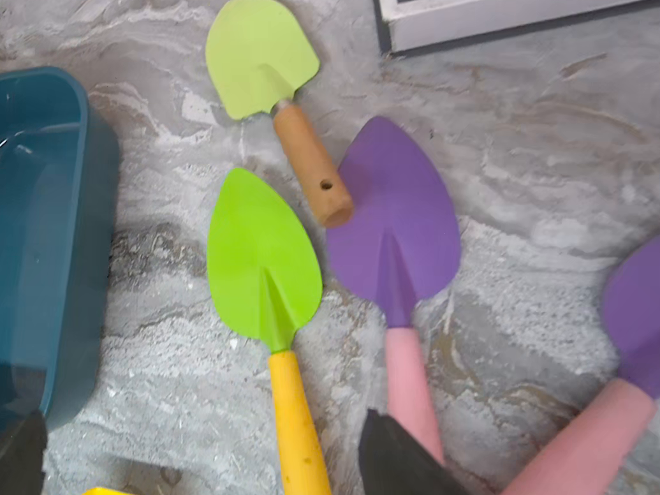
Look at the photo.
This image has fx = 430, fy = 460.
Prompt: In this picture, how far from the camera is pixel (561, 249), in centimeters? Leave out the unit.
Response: 27.7

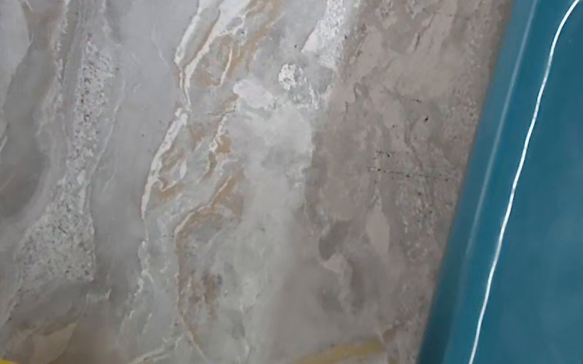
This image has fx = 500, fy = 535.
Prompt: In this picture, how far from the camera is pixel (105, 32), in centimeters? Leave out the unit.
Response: 21.7

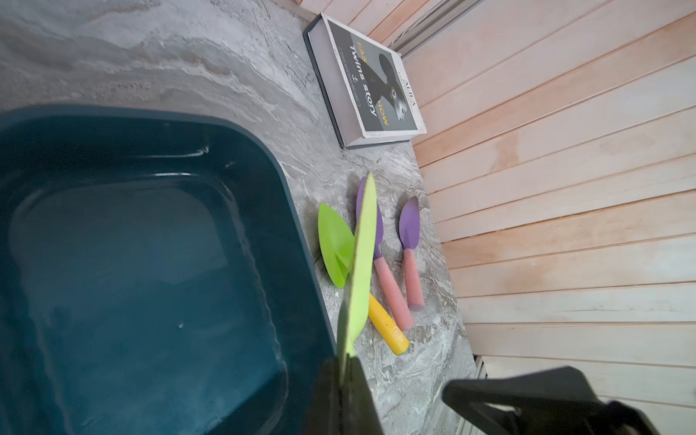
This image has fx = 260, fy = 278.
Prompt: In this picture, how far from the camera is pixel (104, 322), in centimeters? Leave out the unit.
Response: 15.5

